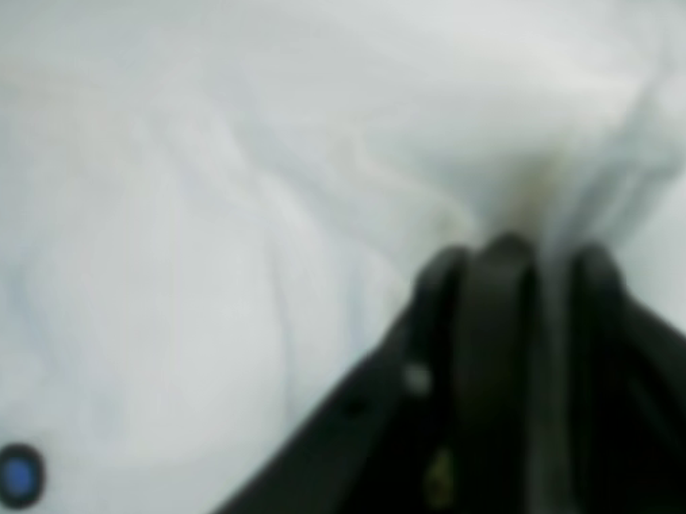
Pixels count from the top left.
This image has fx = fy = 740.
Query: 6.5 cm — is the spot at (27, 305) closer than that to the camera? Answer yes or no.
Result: No.
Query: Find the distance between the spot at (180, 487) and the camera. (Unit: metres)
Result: The distance between the lens and the spot at (180, 487) is 0.147 m.
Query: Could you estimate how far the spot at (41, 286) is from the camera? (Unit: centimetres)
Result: The camera is separated from the spot at (41, 286) by 15.6 cm.
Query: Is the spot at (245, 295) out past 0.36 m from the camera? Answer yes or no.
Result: No.
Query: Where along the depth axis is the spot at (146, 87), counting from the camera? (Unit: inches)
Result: In camera coordinates, the spot at (146, 87) has a depth of 5.9 in.
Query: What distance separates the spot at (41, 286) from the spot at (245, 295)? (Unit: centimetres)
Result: The distance of the spot at (41, 286) from the spot at (245, 295) is about 3.9 cm.
